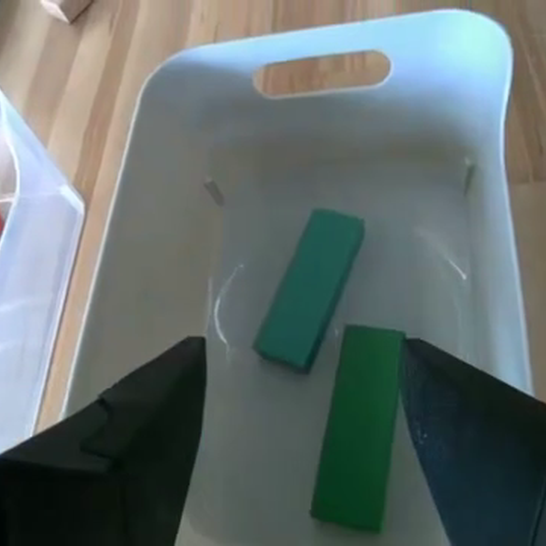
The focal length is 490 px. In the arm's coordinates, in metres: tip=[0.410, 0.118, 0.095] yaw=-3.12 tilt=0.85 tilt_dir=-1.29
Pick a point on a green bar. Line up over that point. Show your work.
Green bar: pixel (348, 505)
Where the gripper would land: (360, 430)
Error right in the image ≈ -0.008 m
Error up in the image ≈ -0.027 m
Image right, in the arm's axes = (cos(yaw), sin(yaw)) = (cos(-3.12), sin(-3.12)) = (-1.000, -0.022)
Image up, in the arm's axes = (-sin(yaw), cos(yaw)) = (0.022, -1.000)
Move = error right × image right + error up × image up = -0.008 × (-1.000, -0.022) + (-0.027) × (0.022, -1.000) = (0.007, 0.027) m
Target = tip + move = (0.410, 0.118) + (0.007, 0.027) = (0.417, 0.145) m
Distance to move = √(0.007² + 0.027²) = 0.028 m
Lined up already (within 0.02 m)? 0.028 ≥ 0.02, so no
